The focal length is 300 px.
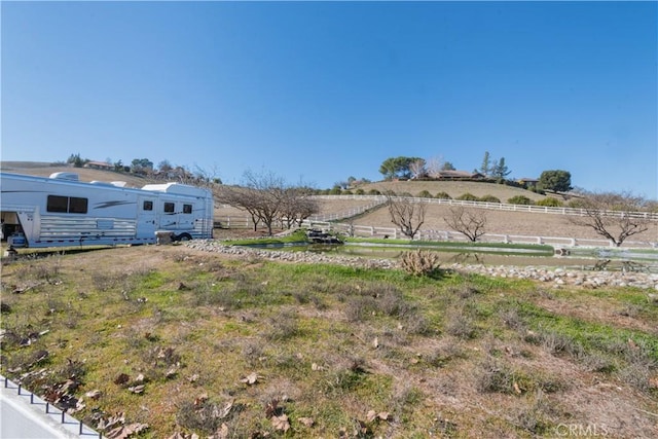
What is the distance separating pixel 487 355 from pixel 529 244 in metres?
16.3

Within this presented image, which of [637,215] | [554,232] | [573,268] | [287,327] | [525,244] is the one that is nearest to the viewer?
[287,327]

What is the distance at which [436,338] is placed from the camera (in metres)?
4.11

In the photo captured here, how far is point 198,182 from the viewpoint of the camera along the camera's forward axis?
31.5 m

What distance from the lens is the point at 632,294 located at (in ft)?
19.6

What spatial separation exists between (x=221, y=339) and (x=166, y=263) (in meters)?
5.86

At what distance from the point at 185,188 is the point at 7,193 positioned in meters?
6.49

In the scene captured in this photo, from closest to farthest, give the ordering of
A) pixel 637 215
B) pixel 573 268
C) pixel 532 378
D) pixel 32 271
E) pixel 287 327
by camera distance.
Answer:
pixel 532 378 → pixel 287 327 → pixel 32 271 → pixel 573 268 → pixel 637 215

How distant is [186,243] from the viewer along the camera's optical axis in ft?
41.7

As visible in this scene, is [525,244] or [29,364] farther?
[525,244]

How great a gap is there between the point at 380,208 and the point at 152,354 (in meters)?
38.0

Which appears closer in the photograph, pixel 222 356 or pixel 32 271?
pixel 222 356

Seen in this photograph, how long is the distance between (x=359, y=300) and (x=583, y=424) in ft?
10.4

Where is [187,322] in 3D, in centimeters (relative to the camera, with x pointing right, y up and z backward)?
(-210, -153, -453)

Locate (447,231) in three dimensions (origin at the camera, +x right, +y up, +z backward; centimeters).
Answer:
(938, -97, -2408)

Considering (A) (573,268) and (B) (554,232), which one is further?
(B) (554,232)

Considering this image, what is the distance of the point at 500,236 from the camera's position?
69.5ft

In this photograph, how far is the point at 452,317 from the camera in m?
4.64

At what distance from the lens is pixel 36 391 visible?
2.85 metres

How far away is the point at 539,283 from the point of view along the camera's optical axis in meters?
6.98

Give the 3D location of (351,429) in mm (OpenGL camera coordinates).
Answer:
(174, -1654, -2404)

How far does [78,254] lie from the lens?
10.7 metres

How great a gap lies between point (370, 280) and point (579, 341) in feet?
12.6
